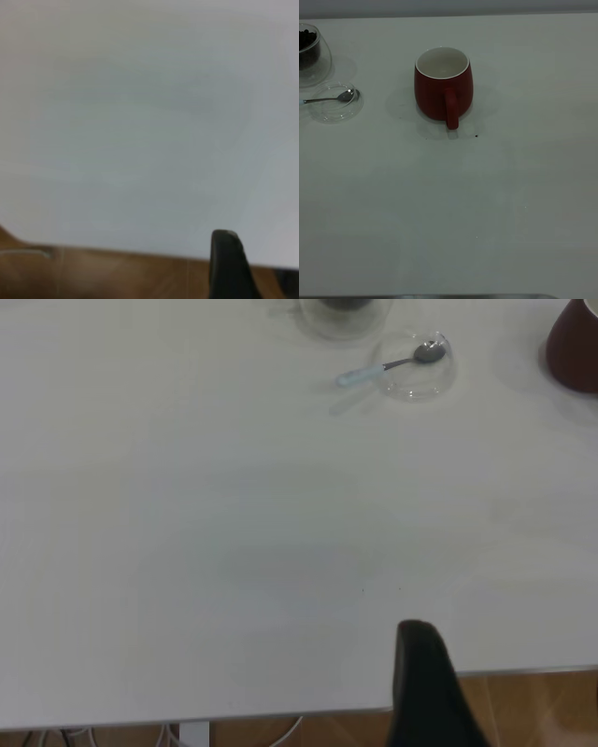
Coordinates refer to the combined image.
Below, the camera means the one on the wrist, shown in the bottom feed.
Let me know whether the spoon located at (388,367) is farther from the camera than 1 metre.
no
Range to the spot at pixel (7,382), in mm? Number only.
571
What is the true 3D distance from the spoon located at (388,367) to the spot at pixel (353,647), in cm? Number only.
29.3
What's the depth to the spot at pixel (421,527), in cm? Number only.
51.1
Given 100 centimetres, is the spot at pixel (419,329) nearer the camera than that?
yes
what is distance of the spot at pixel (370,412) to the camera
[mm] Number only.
565
